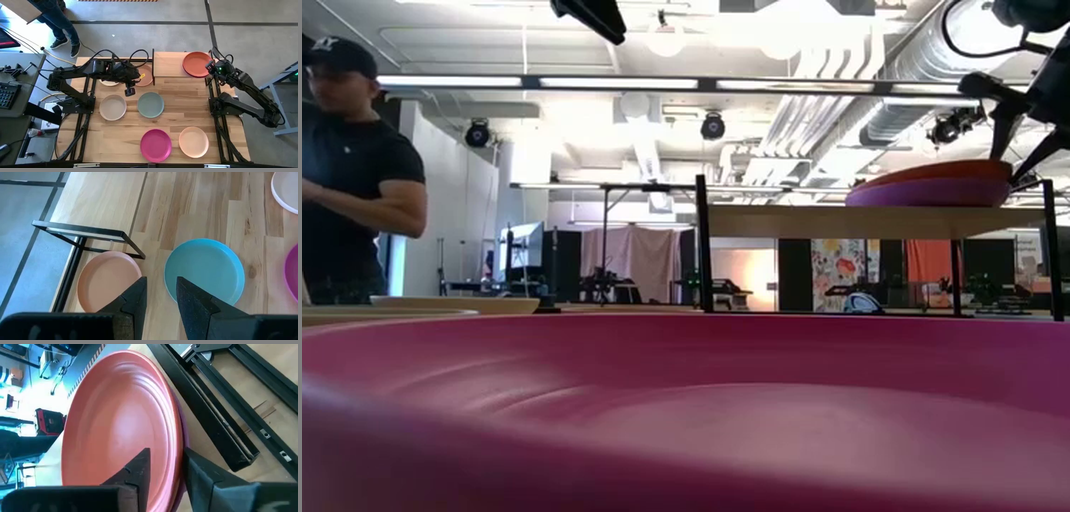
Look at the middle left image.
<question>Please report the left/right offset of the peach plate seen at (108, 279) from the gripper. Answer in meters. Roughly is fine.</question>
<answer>Left by 0.13 m</answer>
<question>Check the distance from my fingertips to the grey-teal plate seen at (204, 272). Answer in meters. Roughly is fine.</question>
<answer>0.30 m</answer>
